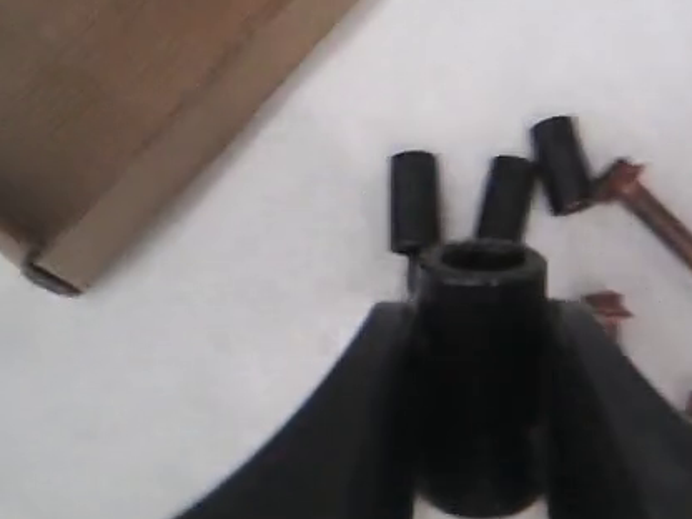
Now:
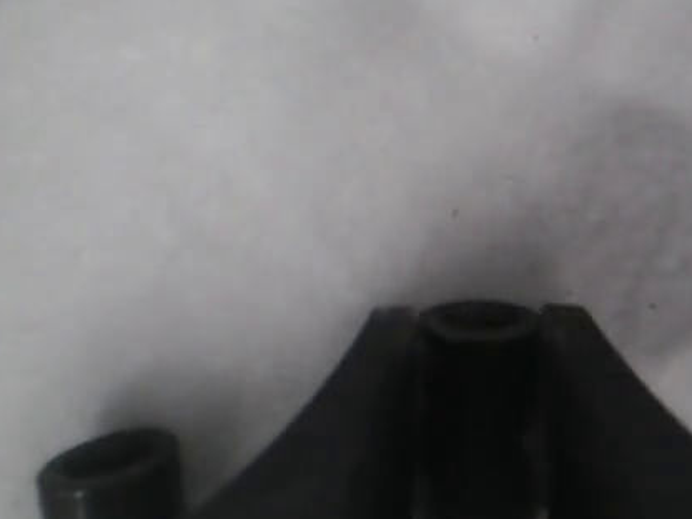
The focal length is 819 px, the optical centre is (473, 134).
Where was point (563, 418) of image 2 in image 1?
on the gripper
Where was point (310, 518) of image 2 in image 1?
on the gripper
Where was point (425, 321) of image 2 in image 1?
on the gripper
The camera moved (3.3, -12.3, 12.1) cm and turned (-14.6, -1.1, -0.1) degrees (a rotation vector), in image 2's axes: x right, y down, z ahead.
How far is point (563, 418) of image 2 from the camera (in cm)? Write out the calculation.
In image 1: it moves with the camera, so can't triangulate
Estimated depth ≈ 9.4 cm
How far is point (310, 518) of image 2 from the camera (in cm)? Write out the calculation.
In image 1: it moves with the camera, so can't triangulate
Estimated depth ≈ 6.7 cm
